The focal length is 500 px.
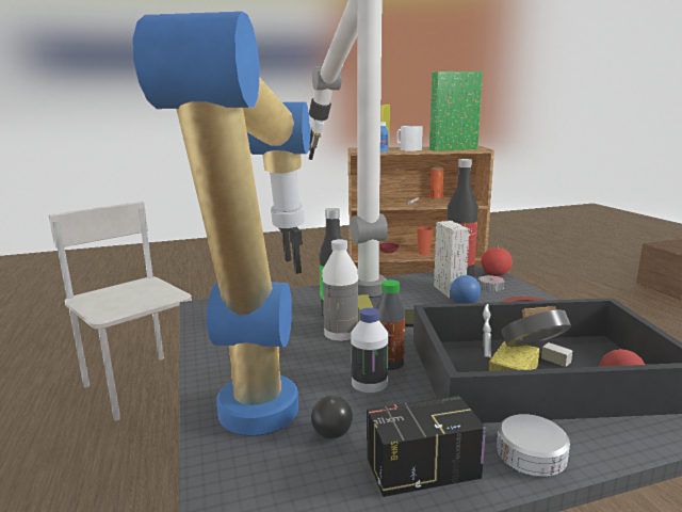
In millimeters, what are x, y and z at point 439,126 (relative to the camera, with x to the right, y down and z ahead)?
(382, -502, 1940)

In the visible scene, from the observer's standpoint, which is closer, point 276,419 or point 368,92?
point 276,419

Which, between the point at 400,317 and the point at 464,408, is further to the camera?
the point at 400,317

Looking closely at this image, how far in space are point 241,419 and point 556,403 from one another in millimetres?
441

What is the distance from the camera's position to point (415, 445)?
0.57m

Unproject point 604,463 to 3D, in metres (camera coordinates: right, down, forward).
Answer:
(0.330, 0.259, 0.626)

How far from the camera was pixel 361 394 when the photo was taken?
78.5cm

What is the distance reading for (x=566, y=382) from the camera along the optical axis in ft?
2.28

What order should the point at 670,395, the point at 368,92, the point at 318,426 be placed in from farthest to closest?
the point at 368,92, the point at 670,395, the point at 318,426

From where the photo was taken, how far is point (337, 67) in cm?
133.0

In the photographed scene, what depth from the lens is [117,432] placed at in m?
2.08

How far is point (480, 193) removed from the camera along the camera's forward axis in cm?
212.5

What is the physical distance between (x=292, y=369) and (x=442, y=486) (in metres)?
0.35

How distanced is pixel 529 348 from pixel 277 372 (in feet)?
1.38

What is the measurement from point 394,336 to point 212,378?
12.35 inches

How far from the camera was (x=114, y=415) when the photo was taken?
215.0 cm

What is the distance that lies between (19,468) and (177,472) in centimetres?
60.4

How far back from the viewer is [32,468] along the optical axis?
6.160 ft

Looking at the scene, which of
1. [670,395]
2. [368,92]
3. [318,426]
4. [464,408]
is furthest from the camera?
[368,92]

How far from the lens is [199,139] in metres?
0.51

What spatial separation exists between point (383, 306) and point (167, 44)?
51.7 cm

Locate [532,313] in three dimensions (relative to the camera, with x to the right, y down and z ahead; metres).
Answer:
(0.323, 0.096, 0.845)
